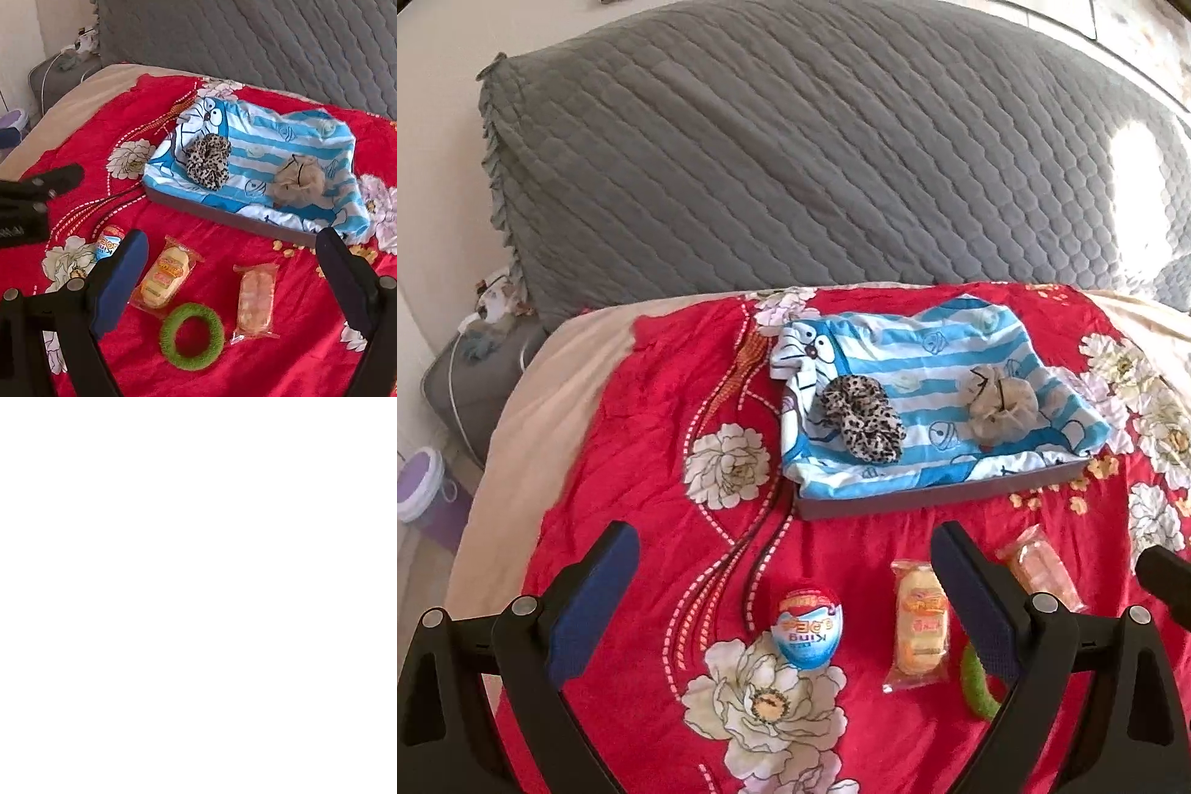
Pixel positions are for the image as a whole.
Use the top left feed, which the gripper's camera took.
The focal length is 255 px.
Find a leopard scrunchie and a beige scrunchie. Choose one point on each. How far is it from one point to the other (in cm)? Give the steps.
Leopard scrunchie: pixel (208, 160), depth ≈ 40.5 cm
Beige scrunchie: pixel (300, 184), depth ≈ 37.0 cm
Difference in the image plane ≈ 14.4 cm
Depth difference = 40.5 - 37.0 = 3.5 cm
Total distance = √(difference in the image plane² + depth difference²) = √(14.4² + 3.5²) = 14.8 cm
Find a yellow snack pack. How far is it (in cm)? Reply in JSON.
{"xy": [166, 277], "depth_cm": 27.1}
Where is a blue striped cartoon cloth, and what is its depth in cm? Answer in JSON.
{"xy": [277, 143], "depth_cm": 45.3}
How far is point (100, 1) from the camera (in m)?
0.586
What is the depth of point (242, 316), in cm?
23.6
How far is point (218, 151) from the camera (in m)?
0.417
